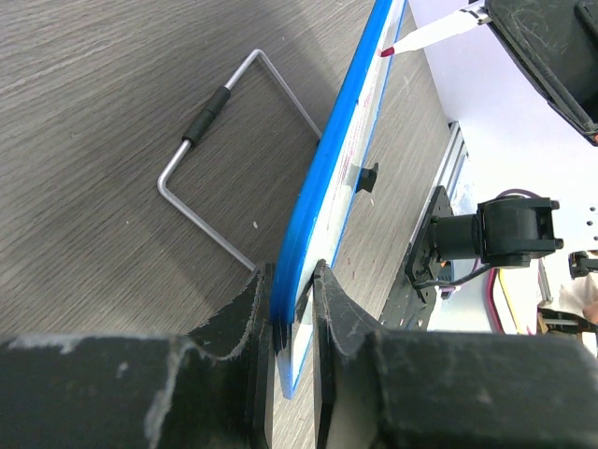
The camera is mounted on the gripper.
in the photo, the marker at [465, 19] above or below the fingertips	above
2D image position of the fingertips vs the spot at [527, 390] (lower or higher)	higher
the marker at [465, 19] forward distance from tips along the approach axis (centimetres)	9
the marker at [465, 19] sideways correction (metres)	0.08 right
